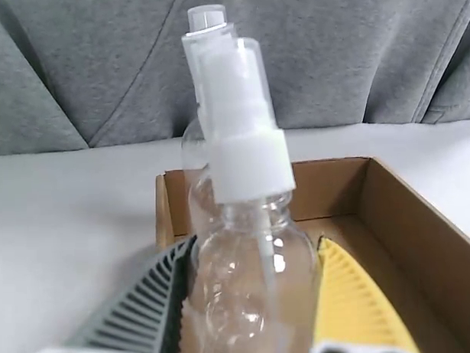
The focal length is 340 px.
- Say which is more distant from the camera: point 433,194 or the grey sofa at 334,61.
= grey sofa at 334,61
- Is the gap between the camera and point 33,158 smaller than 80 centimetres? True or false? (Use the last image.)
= True.
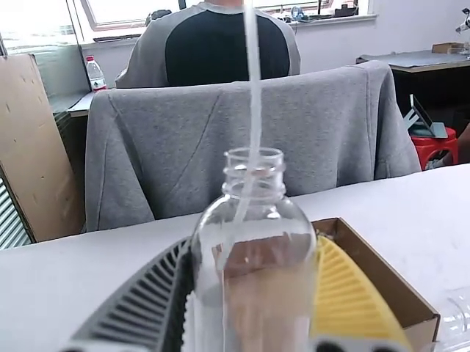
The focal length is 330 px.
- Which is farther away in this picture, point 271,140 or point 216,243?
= point 271,140
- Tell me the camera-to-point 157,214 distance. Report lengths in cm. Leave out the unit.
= 57
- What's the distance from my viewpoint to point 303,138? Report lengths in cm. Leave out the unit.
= 53
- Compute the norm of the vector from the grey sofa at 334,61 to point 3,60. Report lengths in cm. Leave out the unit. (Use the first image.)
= 33
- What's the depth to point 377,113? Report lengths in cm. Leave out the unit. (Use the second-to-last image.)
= 44
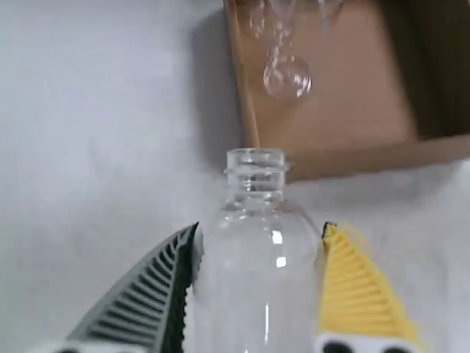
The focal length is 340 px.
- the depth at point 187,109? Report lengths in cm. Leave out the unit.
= 25
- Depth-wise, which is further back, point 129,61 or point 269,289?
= point 129,61
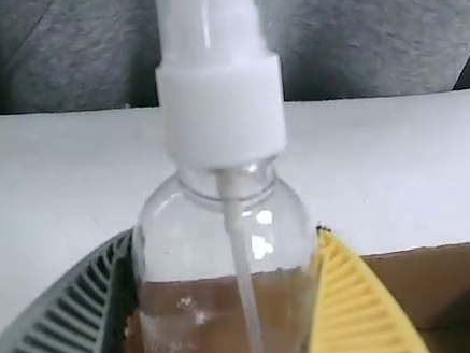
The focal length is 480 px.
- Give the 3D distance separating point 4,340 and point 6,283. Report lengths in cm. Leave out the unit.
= 15
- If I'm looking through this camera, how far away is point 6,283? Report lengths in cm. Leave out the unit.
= 22
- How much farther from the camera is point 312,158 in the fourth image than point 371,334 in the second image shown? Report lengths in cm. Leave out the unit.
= 23
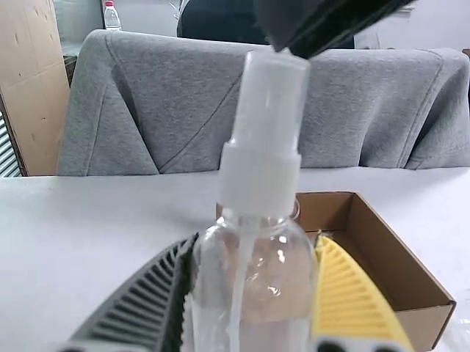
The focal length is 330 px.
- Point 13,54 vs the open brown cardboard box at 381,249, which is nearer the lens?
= open brown cardboard box at 381,249
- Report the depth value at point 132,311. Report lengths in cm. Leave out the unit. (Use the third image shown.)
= 8
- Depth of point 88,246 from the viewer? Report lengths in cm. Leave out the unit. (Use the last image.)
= 35
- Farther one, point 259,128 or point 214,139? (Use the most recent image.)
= point 214,139
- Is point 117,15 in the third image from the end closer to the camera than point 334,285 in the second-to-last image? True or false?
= False.
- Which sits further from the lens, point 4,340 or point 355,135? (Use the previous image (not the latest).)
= point 355,135
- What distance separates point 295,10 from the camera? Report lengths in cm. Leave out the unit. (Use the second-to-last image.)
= 31
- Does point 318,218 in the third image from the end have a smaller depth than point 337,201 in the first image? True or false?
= True.
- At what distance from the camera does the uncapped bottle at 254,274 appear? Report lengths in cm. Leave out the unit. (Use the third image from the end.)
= 10
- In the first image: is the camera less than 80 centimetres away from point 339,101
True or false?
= True.
